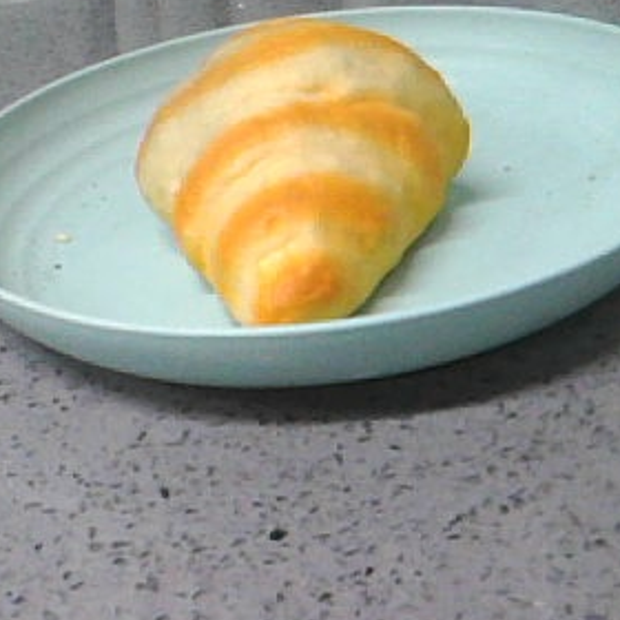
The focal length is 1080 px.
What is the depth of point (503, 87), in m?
0.33
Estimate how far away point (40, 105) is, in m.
0.33
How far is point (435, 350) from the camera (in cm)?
21.4
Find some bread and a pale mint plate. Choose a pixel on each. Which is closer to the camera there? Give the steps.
Bread: pixel (304, 158), depth: about 24.4 cm
Pale mint plate: pixel (601, 125), depth: about 30.3 cm
Compare the depths: 24.4 < 30.3
Closer to the camera: bread
